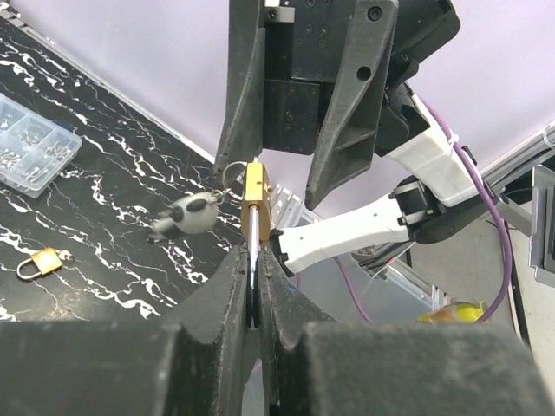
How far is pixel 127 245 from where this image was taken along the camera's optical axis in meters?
0.64

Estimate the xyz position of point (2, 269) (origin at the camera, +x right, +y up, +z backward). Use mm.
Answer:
(-398, -90, -515)

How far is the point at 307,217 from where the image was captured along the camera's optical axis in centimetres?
91.5

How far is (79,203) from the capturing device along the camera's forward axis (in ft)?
2.08

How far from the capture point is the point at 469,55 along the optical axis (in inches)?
24.45

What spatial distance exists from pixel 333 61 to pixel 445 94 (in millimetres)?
519

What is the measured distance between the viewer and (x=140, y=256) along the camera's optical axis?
63.7cm

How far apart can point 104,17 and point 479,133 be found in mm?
780

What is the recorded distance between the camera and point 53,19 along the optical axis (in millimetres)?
812

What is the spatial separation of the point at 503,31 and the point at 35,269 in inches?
31.36

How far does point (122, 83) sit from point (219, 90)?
24.3 centimetres

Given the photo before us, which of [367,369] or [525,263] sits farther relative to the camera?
[525,263]

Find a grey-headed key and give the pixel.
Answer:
(192, 216)

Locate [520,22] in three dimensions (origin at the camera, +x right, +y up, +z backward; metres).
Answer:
(0.361, 0.277, -0.573)

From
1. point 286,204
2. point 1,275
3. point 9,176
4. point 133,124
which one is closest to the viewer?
point 1,275

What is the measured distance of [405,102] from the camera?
1.147 ft

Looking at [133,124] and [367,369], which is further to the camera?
[133,124]

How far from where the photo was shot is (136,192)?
70.6 cm
